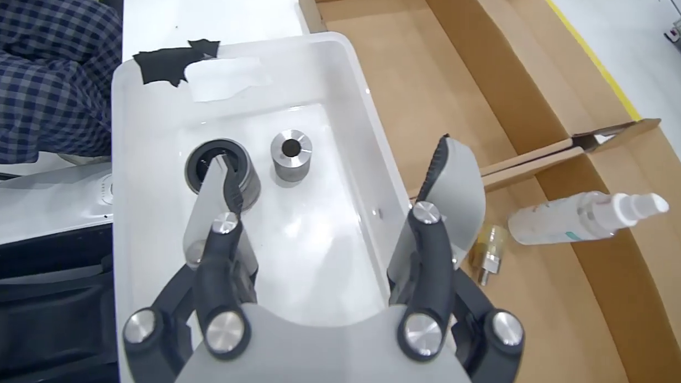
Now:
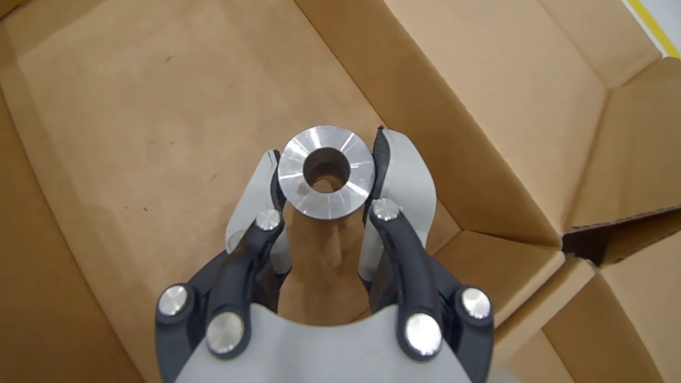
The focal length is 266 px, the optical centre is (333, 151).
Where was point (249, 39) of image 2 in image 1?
[430, 52]
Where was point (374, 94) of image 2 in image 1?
[487, 87]
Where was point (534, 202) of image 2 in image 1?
[559, 122]
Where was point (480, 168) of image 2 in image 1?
[538, 113]
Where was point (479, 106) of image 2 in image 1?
[541, 88]
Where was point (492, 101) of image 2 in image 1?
[545, 89]
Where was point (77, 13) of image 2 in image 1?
[353, 16]
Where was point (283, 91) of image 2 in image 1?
[443, 77]
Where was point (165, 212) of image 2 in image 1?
[386, 106]
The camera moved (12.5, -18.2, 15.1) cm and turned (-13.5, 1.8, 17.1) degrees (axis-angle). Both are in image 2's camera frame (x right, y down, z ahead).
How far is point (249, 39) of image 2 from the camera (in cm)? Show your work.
Match in image 1: (430, 52)
Lens distortion: small
Corrected for the turn = (430, 52) rotated by (13.5, -1.8, -17.1) degrees = (386, -53)
Shift in x = 386 − 249 = 137 px
Pixels from centre = 386 − 333 = 53 px
Depth = (focal length × move right − pixels from centre × move ahead) ÷ shift = (266 × 12.5 − 53 × 15.1) ÷ 137 = (3325 − 800.3) ÷ 137 = 2524.7 ÷ 137 = 18.4 cm
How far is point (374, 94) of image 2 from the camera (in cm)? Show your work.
Match in image 1: (487, 87)
Lens distortion: small
Corrected for the turn = (487, 87) rotated by (13.5, -1.8, -17.1) degrees = (455, -29)
Shift in y = -29 − 94 = -123 px
Pixels from centre = -29 − 151 = -180 px
Depth = (focal length × move down − pixels from centre × move ahead) ÷ shift = (266 × (-18.2) − (-180) × 15.1) ÷ (-123) = (-4841.2 − (-2718)) ÷ (-123) = -2123.2 ÷ (-123) = 17.3 cm
